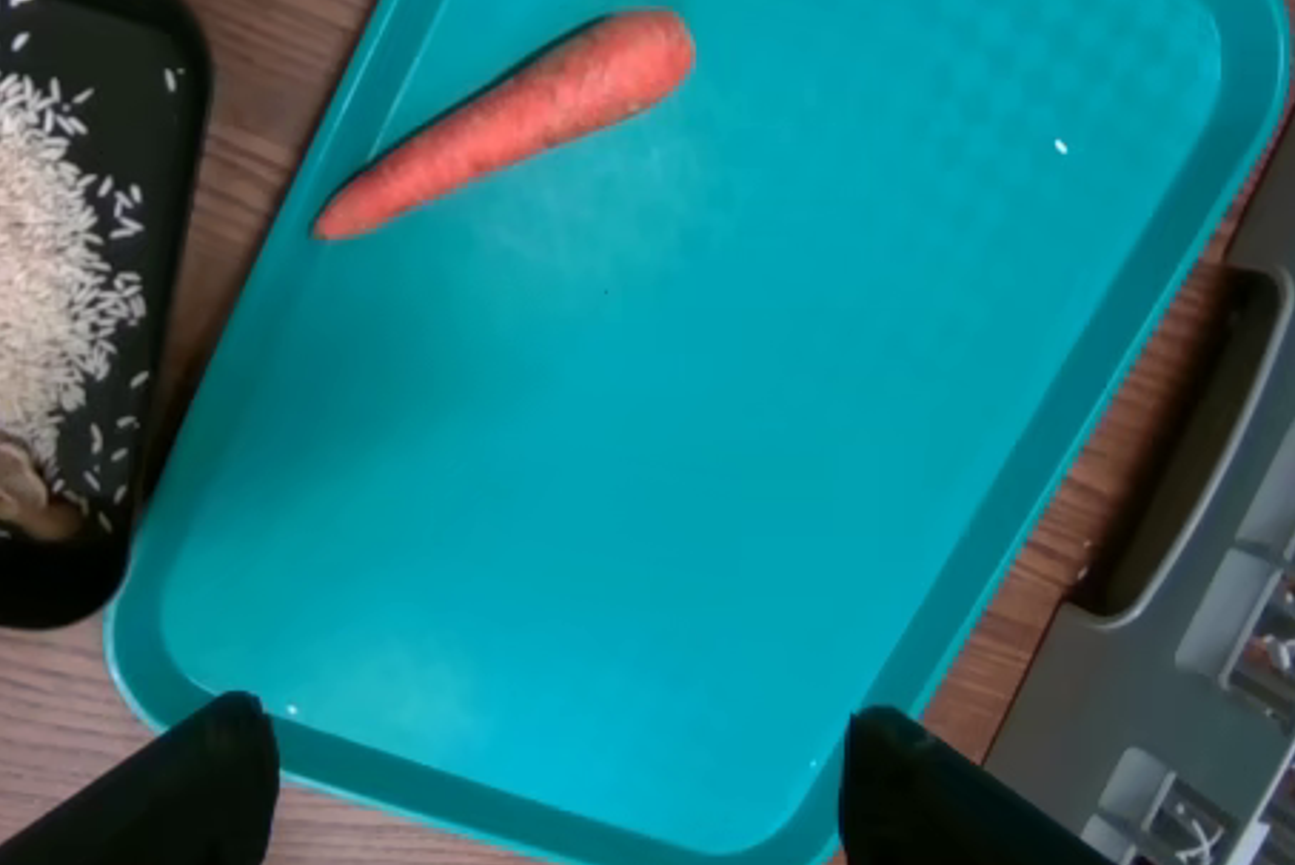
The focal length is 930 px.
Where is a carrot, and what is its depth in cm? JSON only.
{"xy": [620, 64], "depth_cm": 27.4}
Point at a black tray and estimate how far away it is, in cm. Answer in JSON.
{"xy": [112, 24], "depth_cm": 26.5}
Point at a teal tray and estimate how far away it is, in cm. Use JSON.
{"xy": [631, 438], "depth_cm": 33.4}
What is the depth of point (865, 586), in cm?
37.2
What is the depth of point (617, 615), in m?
0.351
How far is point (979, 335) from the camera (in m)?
0.353
